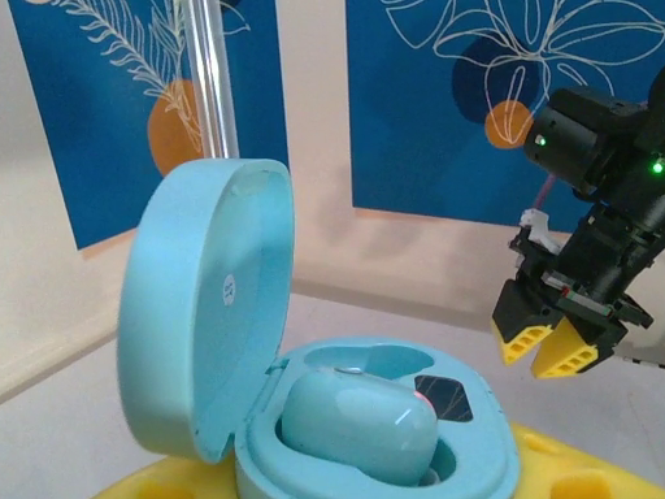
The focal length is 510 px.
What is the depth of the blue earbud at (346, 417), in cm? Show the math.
Actual size ~ 2.1 cm
Edges: (288, 398), (436, 447)
Apparent size = sqrt((436 - 288)**2 + (447 - 398)**2) = 156 px
Depth = focal length * actual size / apparent size = 510 * 2.1 / 156 = 6.9 cm
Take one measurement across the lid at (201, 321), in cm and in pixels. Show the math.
Actual size ~ 3.7 cm
Edges: (179, 455), (228, 160)
Apparent size = sqrt((228 - 179)**2 + (455 - 160)**2) = 299 px
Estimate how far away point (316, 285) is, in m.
0.883
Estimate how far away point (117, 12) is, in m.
0.659
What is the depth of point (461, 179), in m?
0.702
